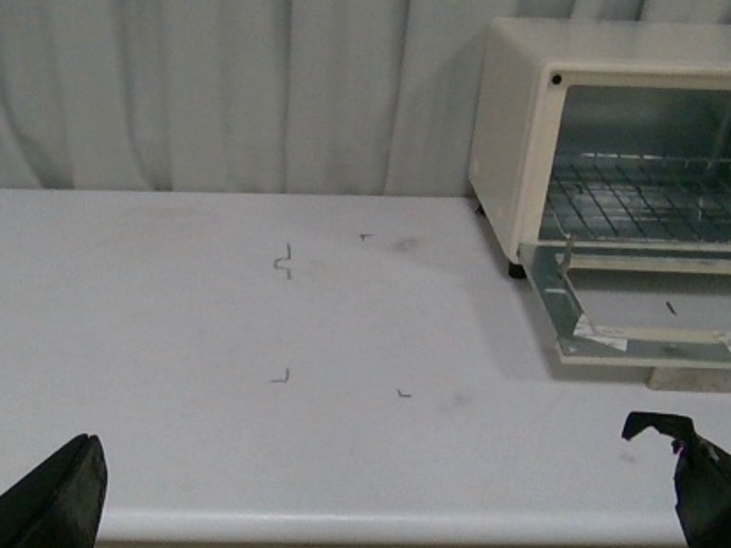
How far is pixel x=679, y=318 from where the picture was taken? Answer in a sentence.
Pixel x=679, y=318 is at a depth of 59.5 cm.
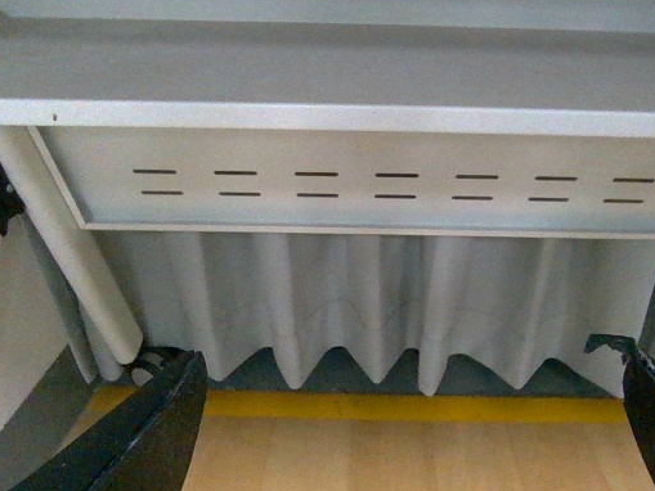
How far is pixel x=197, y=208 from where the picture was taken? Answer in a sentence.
Pixel x=197, y=208 is at a depth of 58.5 cm.
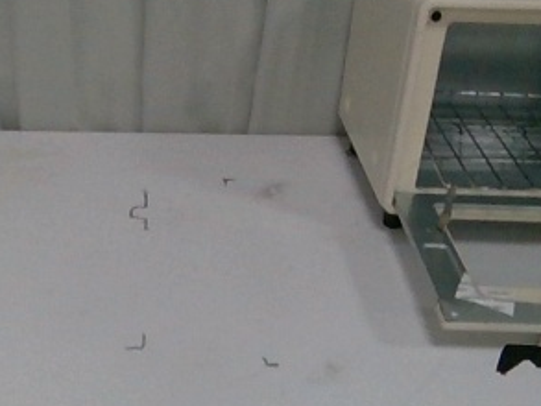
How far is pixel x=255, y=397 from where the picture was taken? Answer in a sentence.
Pixel x=255, y=397 is at a depth of 45.4 cm.
